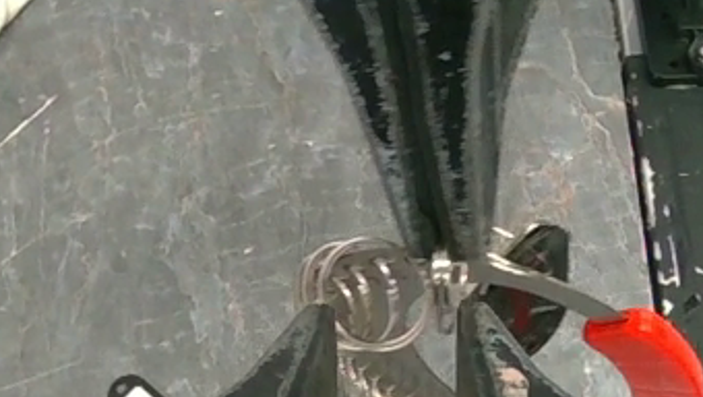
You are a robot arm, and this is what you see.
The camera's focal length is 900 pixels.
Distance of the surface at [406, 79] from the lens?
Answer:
The depth is 12.6 centimeters.
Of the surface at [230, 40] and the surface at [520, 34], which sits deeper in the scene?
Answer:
The farther one is the surface at [230, 40].
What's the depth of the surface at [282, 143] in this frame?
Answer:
Roughly 55.9 centimeters from the viewpoint.
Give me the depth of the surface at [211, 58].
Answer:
I'd estimate 60.4 centimeters.
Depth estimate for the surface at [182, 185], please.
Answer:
I'd estimate 55.3 centimeters.
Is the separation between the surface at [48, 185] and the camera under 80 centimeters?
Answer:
Yes.
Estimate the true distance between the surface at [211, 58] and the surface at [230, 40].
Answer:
They're about 1.9 centimeters apart.
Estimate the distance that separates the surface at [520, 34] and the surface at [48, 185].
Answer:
~47.1 centimeters
